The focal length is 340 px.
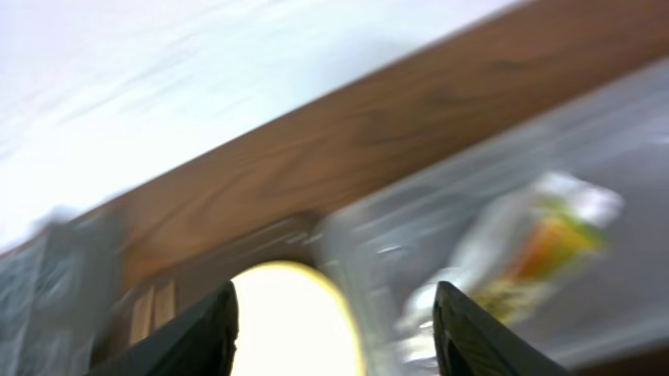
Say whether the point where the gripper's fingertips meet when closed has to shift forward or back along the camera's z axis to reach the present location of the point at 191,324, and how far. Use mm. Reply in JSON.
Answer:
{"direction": "back", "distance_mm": 27}

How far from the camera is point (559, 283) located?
0.267 m

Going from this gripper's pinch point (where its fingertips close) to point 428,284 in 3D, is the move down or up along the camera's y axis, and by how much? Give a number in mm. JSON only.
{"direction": "down", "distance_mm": 48}

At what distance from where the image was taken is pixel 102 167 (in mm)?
468

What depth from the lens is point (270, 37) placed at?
36.4cm

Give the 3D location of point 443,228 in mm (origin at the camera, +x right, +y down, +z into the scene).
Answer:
(105, 39, 316)

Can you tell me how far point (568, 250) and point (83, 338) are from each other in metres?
0.480

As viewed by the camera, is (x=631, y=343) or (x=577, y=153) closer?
(x=631, y=343)

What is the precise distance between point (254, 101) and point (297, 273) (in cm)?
22.5

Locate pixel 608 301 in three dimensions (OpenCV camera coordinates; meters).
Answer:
(0.208, 0.086, 0.252)

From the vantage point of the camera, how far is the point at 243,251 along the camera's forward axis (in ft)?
1.275

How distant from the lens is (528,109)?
33.9 centimetres

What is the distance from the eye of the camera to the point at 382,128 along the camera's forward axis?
395 mm

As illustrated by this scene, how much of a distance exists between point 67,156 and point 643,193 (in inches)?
24.36

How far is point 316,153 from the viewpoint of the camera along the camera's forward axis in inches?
16.36

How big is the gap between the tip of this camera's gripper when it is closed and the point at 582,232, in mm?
226

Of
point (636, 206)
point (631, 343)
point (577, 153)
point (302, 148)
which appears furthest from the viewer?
point (302, 148)

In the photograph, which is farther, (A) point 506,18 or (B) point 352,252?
(A) point 506,18

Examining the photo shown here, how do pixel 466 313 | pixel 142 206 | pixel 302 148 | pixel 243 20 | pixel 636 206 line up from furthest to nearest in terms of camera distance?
pixel 142 206 > pixel 302 148 > pixel 243 20 > pixel 636 206 > pixel 466 313

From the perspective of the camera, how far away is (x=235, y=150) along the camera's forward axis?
0.469 m

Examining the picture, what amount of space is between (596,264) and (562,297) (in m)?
0.037

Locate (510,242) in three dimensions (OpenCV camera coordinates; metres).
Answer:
(0.136, 0.043, 0.257)

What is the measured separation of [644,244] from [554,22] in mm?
251

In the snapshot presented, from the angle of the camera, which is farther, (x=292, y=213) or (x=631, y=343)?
(x=292, y=213)

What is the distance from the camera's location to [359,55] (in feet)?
1.341

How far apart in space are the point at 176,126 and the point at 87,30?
0.142 meters

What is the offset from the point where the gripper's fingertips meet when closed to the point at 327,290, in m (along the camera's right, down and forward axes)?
(-0.003, 0.064, 0.227)
